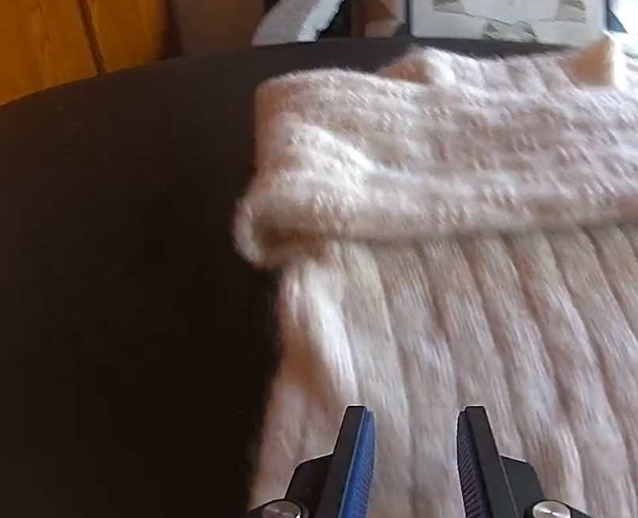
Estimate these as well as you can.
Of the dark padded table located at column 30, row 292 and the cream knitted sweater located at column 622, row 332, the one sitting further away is the dark padded table.
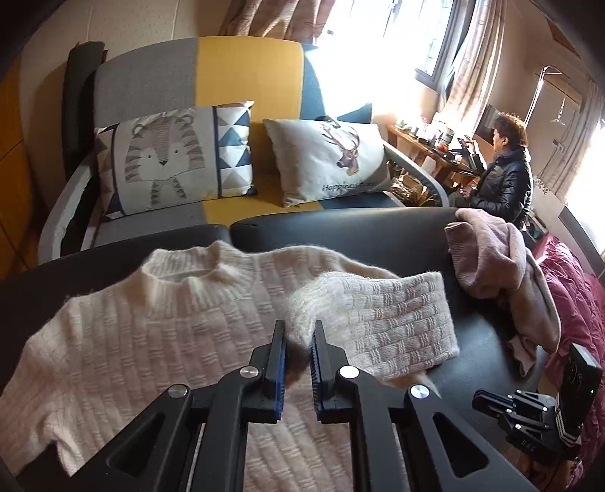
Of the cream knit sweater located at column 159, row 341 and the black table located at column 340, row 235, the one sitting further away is the black table.
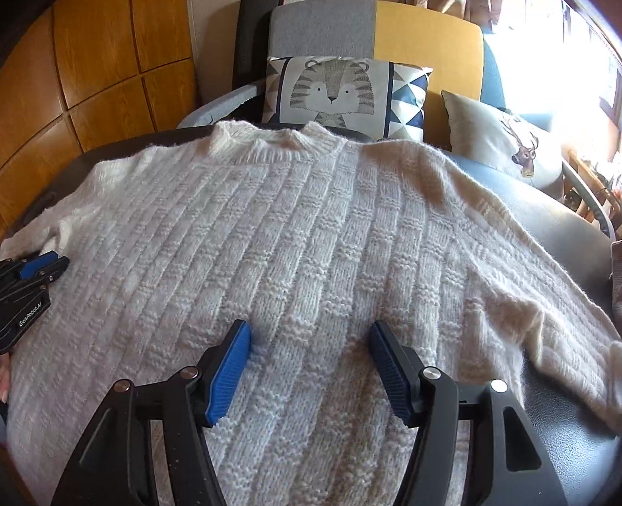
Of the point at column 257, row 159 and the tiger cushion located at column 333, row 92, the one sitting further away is the tiger cushion located at column 333, row 92.
